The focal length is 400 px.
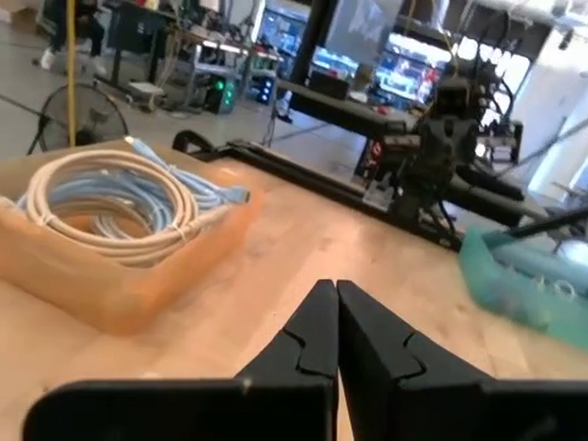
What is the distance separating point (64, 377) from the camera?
0.25 meters

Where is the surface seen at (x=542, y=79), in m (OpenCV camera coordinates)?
(2.648, -1.510, 4.196)

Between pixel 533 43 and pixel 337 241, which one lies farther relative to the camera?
pixel 533 43

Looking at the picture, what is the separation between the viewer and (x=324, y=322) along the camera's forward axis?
0.08 meters

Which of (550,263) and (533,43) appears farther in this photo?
(533,43)

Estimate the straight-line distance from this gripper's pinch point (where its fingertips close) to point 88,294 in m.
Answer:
0.24

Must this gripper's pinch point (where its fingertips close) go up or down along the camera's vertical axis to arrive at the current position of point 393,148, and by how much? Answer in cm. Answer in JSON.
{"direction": "up", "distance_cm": 12.6}

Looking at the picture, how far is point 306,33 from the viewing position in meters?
1.10

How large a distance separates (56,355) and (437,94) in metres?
0.54

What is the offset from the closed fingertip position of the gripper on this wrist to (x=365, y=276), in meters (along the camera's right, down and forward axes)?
(0.082, 0.052, 0.402)

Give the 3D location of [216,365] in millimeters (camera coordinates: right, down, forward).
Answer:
(-59, 111, 301)

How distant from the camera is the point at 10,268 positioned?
0.991 feet

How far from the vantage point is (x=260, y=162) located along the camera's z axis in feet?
2.63

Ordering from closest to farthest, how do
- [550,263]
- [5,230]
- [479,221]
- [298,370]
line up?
1. [298,370]
2. [5,230]
3. [550,263]
4. [479,221]

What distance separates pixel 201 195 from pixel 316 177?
430 mm

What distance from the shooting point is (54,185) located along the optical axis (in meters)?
0.34

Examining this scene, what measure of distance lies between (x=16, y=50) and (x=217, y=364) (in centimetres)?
571.5

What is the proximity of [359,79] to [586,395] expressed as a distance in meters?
1.41

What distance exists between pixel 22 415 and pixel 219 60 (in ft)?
15.86

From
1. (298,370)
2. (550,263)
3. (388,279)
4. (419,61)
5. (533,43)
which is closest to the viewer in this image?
(298,370)

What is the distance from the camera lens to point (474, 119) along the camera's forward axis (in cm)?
56.2

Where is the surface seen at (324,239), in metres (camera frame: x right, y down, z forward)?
(0.044, 0.028, 0.576)

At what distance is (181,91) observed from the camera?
4607 millimetres

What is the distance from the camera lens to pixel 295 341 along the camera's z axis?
0.231 feet

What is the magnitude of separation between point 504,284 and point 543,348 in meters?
0.09

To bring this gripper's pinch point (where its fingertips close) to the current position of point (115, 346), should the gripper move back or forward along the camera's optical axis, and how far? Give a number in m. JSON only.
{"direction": "forward", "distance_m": 0.179}

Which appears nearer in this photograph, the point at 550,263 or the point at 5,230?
the point at 5,230
